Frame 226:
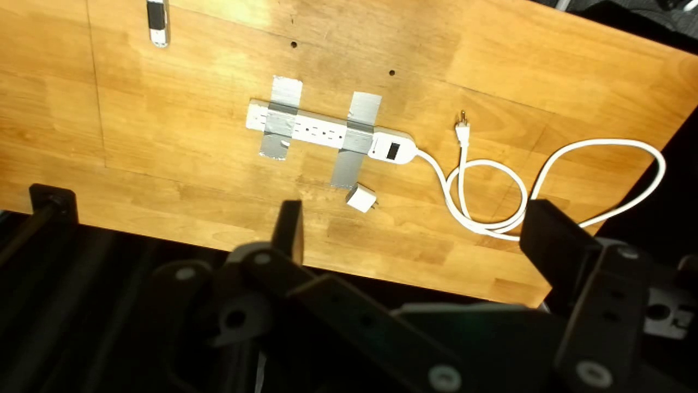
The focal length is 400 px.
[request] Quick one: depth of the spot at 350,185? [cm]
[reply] Around 76.0 centimeters
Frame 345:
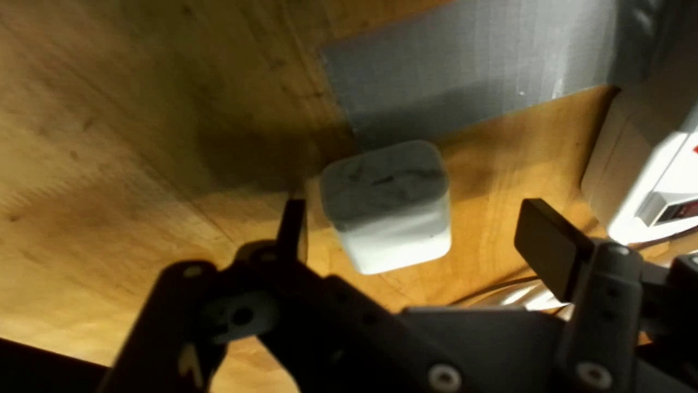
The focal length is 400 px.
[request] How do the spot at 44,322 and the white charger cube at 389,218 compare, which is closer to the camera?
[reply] The white charger cube at 389,218
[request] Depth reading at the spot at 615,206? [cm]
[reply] Around 15.1 centimeters
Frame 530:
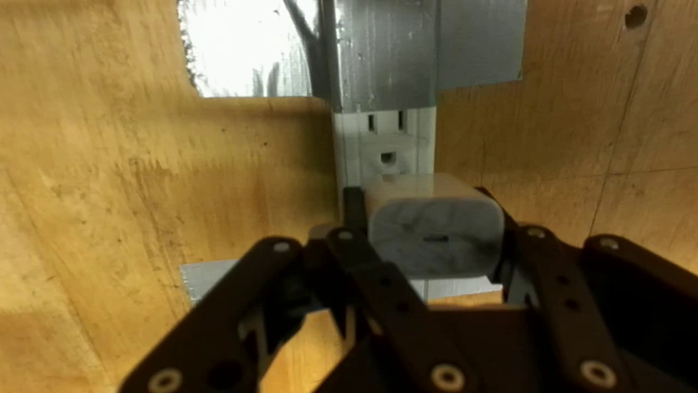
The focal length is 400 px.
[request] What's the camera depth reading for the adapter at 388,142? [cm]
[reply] Around 17.3 centimeters
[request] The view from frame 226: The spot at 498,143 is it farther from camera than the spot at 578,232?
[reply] Yes
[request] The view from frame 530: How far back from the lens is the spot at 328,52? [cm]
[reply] Around 15.9 centimeters
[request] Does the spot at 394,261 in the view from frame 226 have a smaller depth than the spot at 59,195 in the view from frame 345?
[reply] No
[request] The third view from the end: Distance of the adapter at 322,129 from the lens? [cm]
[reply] Around 68.7 centimeters
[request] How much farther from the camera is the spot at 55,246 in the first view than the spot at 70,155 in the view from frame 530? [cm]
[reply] 69.9 centimeters
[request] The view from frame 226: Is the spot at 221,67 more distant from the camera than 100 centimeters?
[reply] No
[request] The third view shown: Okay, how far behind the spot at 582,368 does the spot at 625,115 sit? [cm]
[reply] Around 13.7 centimeters
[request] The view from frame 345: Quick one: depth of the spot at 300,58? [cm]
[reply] Around 10.6 centimeters
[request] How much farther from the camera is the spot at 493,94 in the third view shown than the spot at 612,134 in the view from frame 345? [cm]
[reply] 5.4 centimeters
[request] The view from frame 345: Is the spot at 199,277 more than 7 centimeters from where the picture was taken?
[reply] Yes
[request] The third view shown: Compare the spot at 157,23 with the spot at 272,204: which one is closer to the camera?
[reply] The spot at 157,23
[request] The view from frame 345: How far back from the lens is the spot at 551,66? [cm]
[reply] Around 12.1 centimeters
